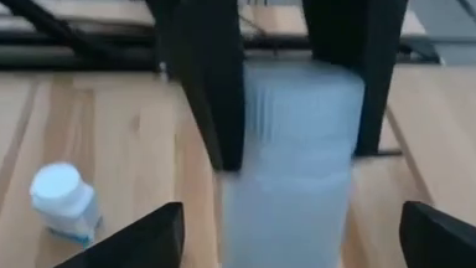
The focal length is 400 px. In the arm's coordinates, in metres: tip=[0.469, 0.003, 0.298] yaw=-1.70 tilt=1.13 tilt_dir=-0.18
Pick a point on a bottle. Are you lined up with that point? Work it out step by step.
Bottle: at (288, 199)
Going straight down, the gripper lands at: (296, 219)
Error right in the image ~ -0.004 m
Error up in the image ~ -0.006 m (measured in the arm's xy plane; from this camera angle, the point appears above the landing spot)
Image right, in the arm's axes = (cos(yaw), sin(yaw)) = (cos(-1.70), sin(-1.70)) = (-0.129, -0.992)
Image up, in the arm's axes = (-sin(yaw), cos(yaw)) = (0.992, -0.129)
Move = error right * image right + error up * image up = -0.004 * (-0.129, -0.992) + (-0.006) * (0.992, -0.129) = (-0.005, 0.005) m
Target = tip + move = (0.469, 0.003) + (-0.005, 0.005) = (0.464, 0.008) m
Length of the move = sqrt((-0.005)**2 + 0.005**2) = 0.007 m
Lined up (within 0.02 m)? 0.007 < 0.02, so yes
